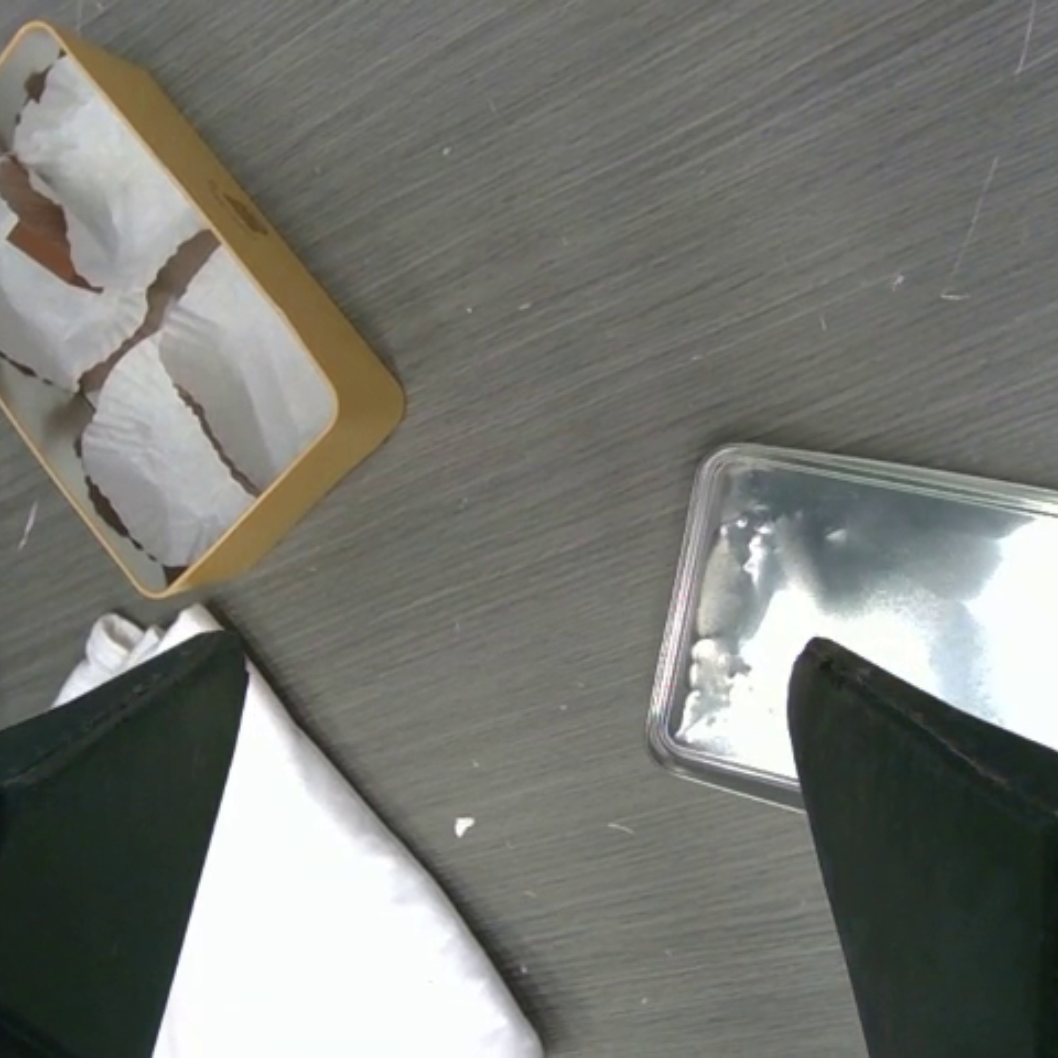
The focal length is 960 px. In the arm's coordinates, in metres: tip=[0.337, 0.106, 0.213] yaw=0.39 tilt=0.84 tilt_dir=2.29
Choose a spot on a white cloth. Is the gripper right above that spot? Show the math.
White cloth: pixel (333, 959)
Spot straight below the gripper: (705, 541)
Gap right in the image: about -0.144 m
Gap up in the image: about -0.174 m
Image right, in the arm's axes = (cos(yaw), sin(yaw)) = (cos(0.39), sin(0.39)) = (0.925, 0.380)
Image up, in the arm's axes = (-sin(yaw), cos(yaw)) = (-0.380, 0.925)
Move = gap right * image right + gap up * image up = -0.144 * (0.925, 0.380) + (-0.174) * (-0.380, 0.925) = (-0.067, -0.216) m
Goal = tip + move = (0.337, 0.106) + (-0.067, -0.216) = (0.270, -0.110) m
Length of the move = sqrt((-0.067)^2 + (-0.216)^2) = 0.226 m
Lined up (within 0.02 m)? 0.226 >= 0.02, so no
